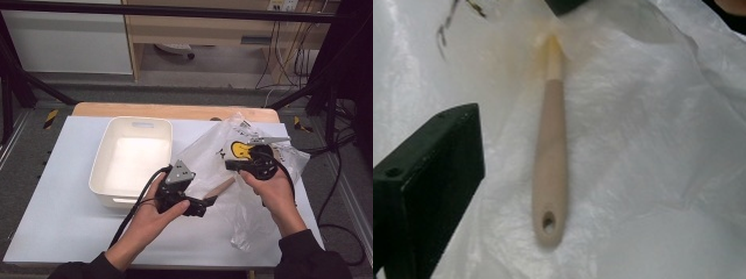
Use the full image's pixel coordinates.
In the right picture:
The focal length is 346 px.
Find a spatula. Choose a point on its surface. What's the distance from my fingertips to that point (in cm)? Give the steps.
Where the fingertips would meet: pixel (613, 122), depth: about 11.4 cm
Spatula: pixel (551, 148), depth: about 24.6 cm
Forward = object depth - fingertip depth = 24.6 - 11.4 = 13.2 cm
Right of the fingertips: about -3.3 cm
Down from the fingertips: about 2.7 cm
Straight-line distance = sqrt(forward^2 + right^2 + down^2) = sqrt(13.2^2 + (-3.3)^2 + 2.7^2) = 13.9 cm
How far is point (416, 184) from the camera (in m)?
0.066
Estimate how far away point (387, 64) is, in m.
0.288
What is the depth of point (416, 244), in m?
0.066
